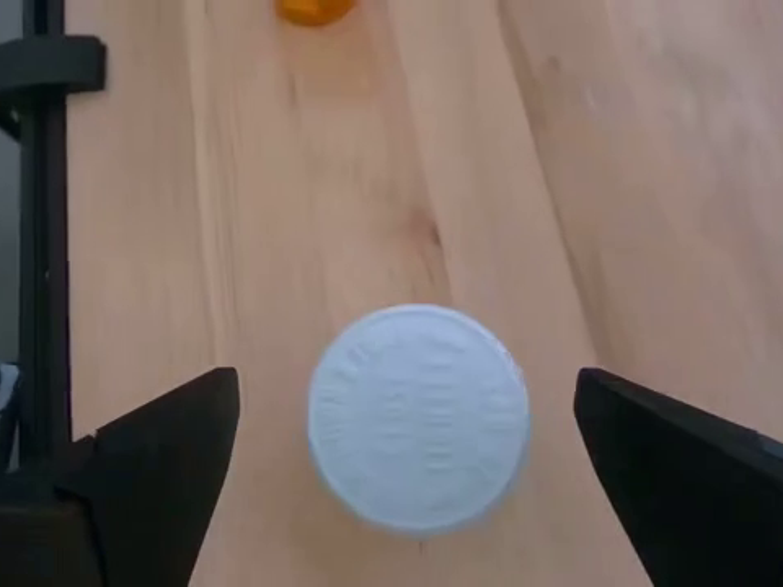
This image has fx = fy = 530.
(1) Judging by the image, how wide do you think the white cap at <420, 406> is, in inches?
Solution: The white cap at <420, 406>: about 1.6 inches.
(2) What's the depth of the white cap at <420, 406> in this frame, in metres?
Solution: Somewhere near 0.101 metres.
